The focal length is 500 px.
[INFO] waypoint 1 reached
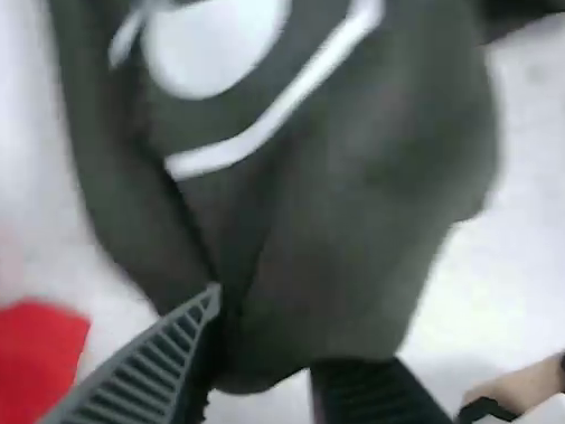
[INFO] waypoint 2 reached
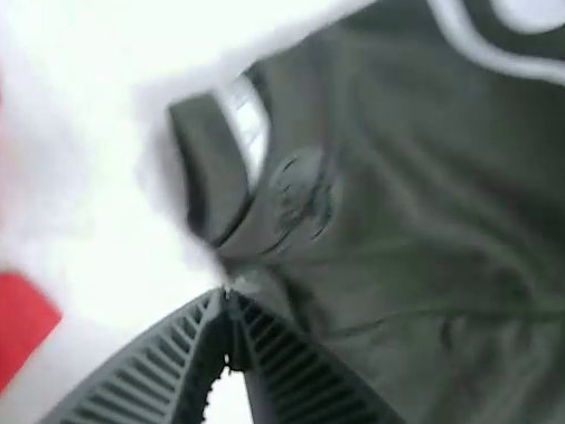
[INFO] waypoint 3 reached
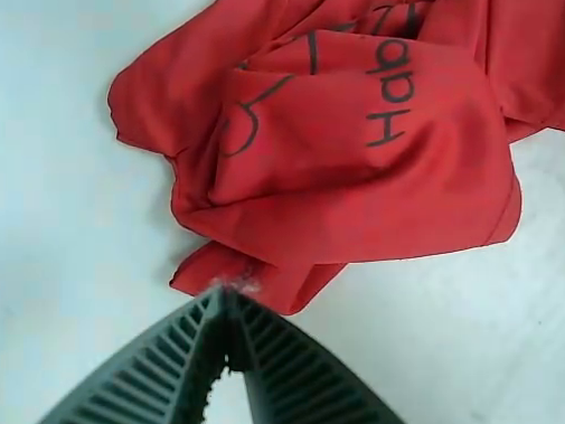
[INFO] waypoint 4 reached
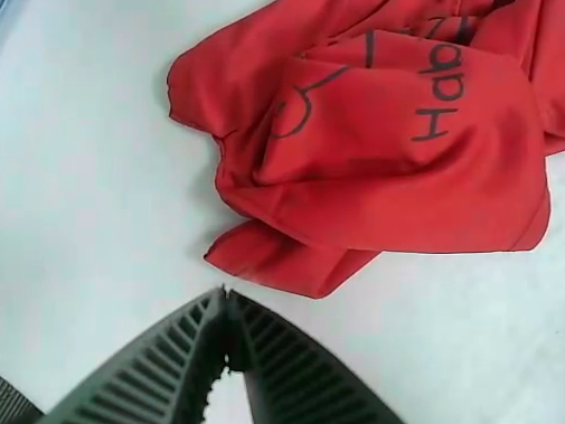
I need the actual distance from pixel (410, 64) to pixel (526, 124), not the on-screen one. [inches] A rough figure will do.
about 2 inches

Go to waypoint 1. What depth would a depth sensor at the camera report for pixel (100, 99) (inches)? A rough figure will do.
about 7 inches

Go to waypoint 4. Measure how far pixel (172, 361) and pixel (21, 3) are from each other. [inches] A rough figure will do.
about 11 inches

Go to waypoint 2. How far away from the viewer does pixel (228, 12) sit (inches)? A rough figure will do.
about 7 inches

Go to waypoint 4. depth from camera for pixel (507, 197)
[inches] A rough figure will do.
about 9 inches

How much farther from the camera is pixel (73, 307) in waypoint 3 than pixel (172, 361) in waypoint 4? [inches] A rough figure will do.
7 inches

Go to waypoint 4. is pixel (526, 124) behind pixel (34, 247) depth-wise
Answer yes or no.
no

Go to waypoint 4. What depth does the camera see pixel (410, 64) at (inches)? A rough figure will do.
about 9 inches

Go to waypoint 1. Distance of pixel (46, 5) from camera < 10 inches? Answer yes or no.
yes

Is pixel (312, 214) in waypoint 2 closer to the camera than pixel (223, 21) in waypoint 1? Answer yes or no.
no

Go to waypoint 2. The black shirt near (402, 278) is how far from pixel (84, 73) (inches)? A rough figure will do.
about 6 inches

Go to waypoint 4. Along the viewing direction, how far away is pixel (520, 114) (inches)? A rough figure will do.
about 9 inches

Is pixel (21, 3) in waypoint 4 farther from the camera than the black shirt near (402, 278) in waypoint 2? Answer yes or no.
yes

